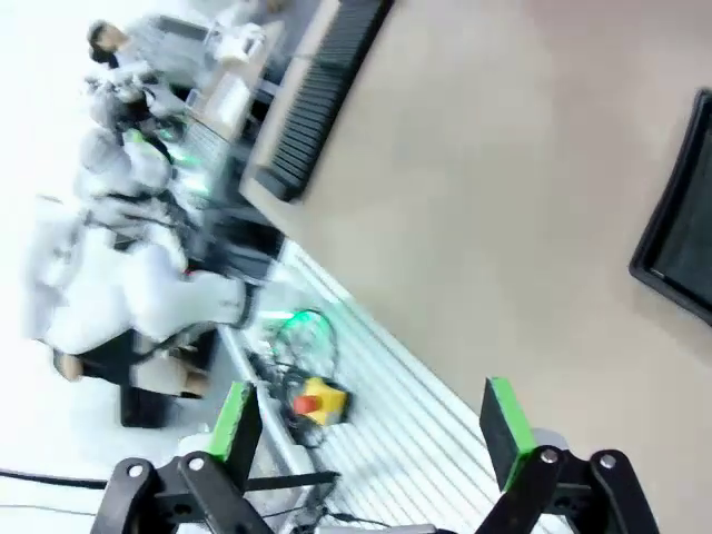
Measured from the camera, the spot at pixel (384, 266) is 554 mm away.
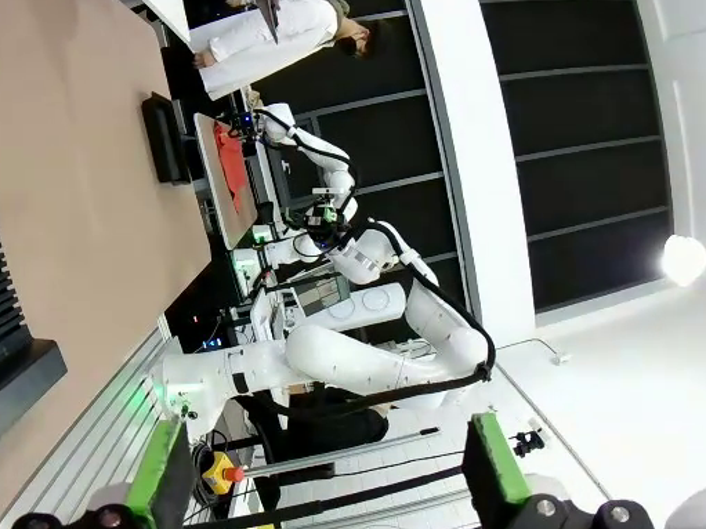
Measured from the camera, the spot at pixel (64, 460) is 577 mm away.
